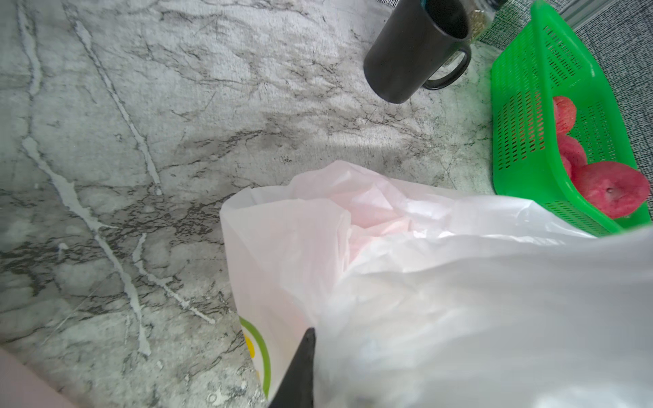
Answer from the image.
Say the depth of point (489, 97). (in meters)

Estimated at 0.422 m.

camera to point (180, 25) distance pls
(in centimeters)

About 20.7 cm from the camera.

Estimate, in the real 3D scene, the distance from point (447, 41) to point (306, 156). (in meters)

I'd say 0.176 m.

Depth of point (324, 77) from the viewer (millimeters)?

Roughly 265 mm from the viewpoint.

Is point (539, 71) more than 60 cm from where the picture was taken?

Nope

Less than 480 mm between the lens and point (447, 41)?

Yep

